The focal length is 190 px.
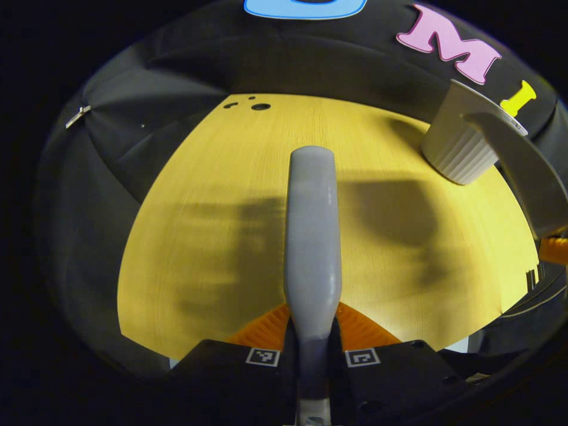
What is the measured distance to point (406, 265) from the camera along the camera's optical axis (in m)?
0.214

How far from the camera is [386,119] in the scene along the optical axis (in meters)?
0.452

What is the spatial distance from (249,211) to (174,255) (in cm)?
13.1

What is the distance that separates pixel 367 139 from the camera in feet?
1.224

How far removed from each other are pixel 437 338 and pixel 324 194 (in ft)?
0.938

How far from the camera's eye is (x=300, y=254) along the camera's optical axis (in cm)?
10.5

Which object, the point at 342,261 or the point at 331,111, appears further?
the point at 331,111

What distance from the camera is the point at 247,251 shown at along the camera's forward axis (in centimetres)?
23.1

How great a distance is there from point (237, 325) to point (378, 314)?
17.2 centimetres

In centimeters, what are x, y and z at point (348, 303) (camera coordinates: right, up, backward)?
(7.3, -12.4, -19.4)

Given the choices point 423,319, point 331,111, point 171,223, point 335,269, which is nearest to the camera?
point 335,269

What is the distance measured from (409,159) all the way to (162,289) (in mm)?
535

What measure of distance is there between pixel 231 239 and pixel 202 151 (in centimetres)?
23.3

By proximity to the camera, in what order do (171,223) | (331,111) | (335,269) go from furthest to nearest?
(331,111) > (171,223) > (335,269)

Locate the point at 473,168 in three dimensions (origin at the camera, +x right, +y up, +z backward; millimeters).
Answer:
(403, 118, -244)

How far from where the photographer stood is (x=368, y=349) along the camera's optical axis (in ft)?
0.202

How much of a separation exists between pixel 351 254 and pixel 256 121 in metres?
0.395

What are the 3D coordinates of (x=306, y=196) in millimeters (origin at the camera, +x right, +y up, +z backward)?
(14, 12, -119)

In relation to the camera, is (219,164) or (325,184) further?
(219,164)

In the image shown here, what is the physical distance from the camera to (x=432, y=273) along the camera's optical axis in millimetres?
203

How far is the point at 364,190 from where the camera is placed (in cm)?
28.8

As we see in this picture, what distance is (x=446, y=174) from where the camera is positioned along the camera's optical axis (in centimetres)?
30.8

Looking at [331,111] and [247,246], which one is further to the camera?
[331,111]
